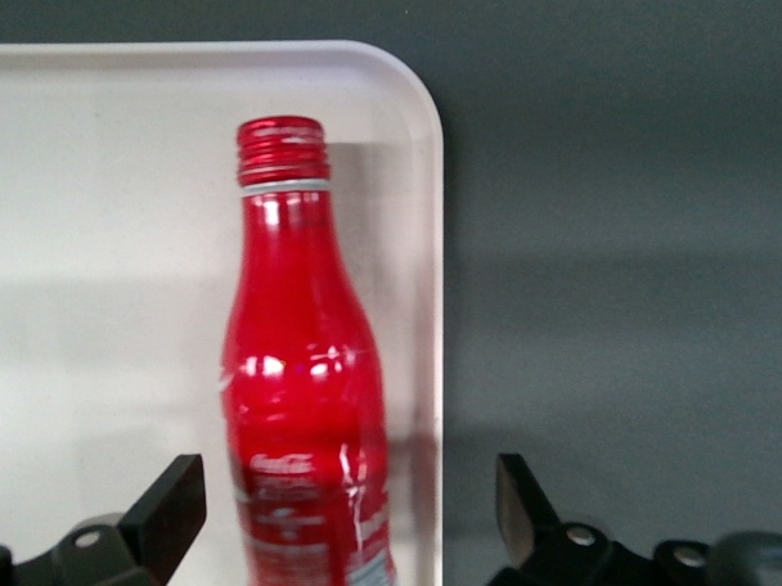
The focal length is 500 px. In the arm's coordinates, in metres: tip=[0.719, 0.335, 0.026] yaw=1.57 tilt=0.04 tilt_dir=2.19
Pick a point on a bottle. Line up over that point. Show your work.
Bottle: at (301, 409)
Going straight down, the gripper lands at: (345, 463)
Error right in the image: about -0.010 m
Error up in the image: about 0.024 m
Image right, in the arm's axes = (cos(yaw), sin(yaw)) = (cos(1.57), sin(1.57)) = (0.001, 1.000)
Image up, in the arm's axes = (-sin(yaw), cos(yaw)) = (-1.000, 0.001)
Move = error right * image right + error up * image up = -0.010 * (0.001, 1.000) + 0.024 * (-1.000, 0.001) = (-0.024, -0.010) m
Goal = tip + move = (0.719, 0.335) + (-0.024, -0.010) = (0.695, 0.325) m
Distance to move = sqrt((-0.024)^2 + (-0.010)^2) = 0.026 m
Already lined up (within 0.02 m)? 0.026 >= 0.02, so no
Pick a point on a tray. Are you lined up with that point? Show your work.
Tray: at (89, 242)
Going straight down, the gripper lands at: (345, 463)
Error right in the image: about -0.093 m
Error up in the image: about 0.071 m
Image right, in the arm's axes = (cos(yaw), sin(yaw)) = (cos(1.57), sin(1.57)) = (0.001, 1.000)
Image up, in the arm's axes = (-sin(yaw), cos(yaw)) = (-1.000, 0.001)
Move = error right * image right + error up * image up = -0.093 * (0.001, 1.000) + 0.071 * (-1.000, 0.001) = (-0.071, -0.093) m
Goal = tip + move = (0.719, 0.335) + (-0.071, -0.093) = (0.648, 0.242) m
Distance to move = sqrt((-0.071)^2 + (-0.093)^2) = 0.117 m
Lined up (within 0.02 m)? 0.117 >= 0.02, so no
